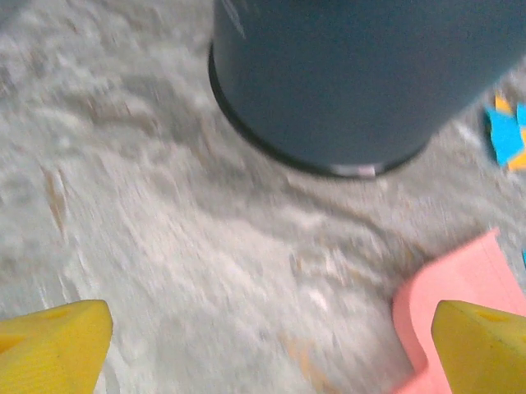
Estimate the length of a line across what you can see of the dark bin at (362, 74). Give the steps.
Physical span ≈ 20.1 cm
Edges: (213, 89), (485, 89)
Span in the image = 485 - 213 = 272 px
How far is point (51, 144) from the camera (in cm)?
25.3
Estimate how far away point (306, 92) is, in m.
0.199
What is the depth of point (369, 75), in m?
0.172
